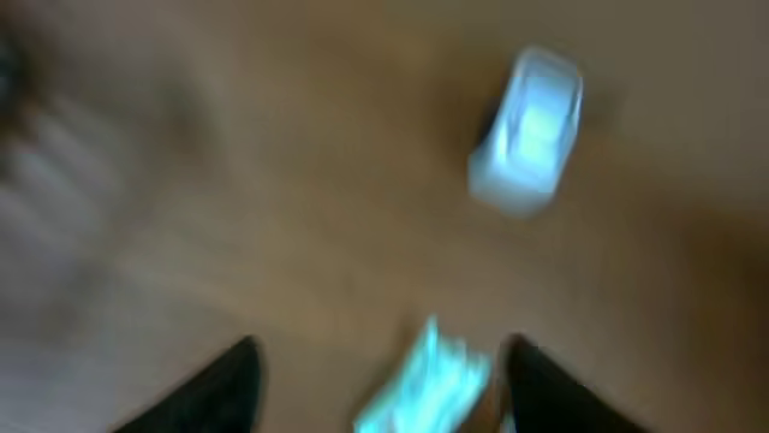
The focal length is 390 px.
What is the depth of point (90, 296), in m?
0.33
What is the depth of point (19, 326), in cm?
30.5
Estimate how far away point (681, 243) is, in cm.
59.1
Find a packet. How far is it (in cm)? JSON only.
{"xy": [427, 379], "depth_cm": 39.8}
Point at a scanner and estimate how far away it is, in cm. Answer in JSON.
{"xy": [529, 125], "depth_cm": 43.0}
